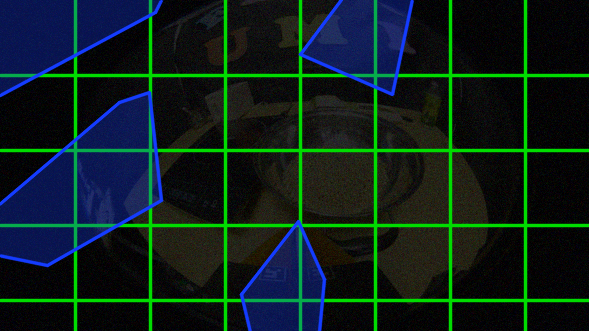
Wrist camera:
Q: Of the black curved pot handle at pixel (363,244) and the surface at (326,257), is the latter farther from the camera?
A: no
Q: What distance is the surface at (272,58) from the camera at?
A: approximately 56.2cm
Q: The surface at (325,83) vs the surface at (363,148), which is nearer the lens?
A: the surface at (363,148)
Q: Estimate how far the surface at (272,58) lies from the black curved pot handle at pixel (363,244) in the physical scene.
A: approximately 89.3cm
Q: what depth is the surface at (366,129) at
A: approximately 28.0cm
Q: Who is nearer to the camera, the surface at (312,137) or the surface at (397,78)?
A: the surface at (312,137)
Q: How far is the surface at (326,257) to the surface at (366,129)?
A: approximately 28.9cm
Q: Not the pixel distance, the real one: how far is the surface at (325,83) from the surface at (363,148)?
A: approximately 58.0cm
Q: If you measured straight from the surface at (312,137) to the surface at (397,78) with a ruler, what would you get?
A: approximately 69.6cm
